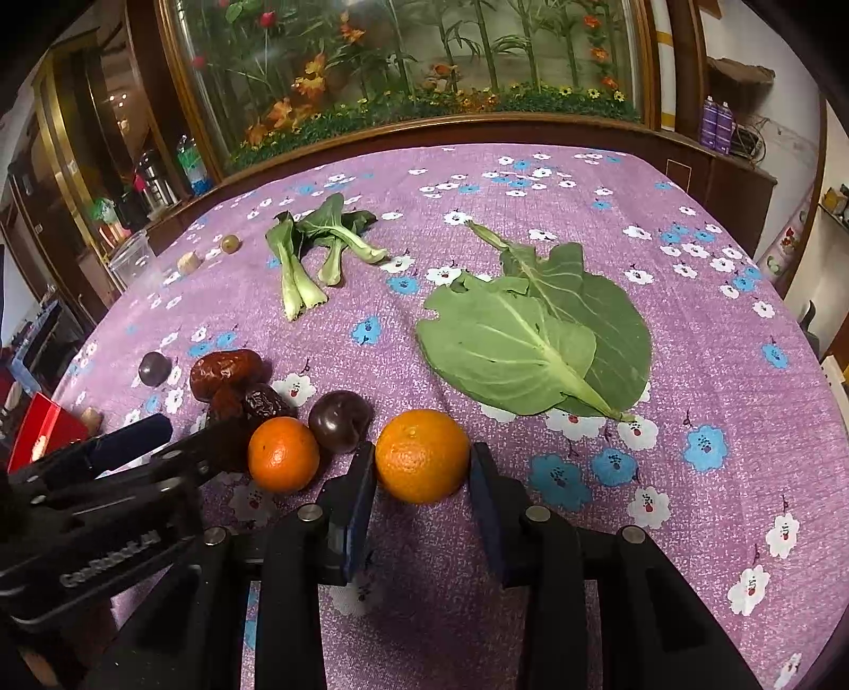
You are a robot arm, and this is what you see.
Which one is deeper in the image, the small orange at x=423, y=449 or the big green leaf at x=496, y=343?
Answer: It's the big green leaf.
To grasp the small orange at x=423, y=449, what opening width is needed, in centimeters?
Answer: That'd be about 3 cm.
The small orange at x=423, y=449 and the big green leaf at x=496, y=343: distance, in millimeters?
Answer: approx 69 mm
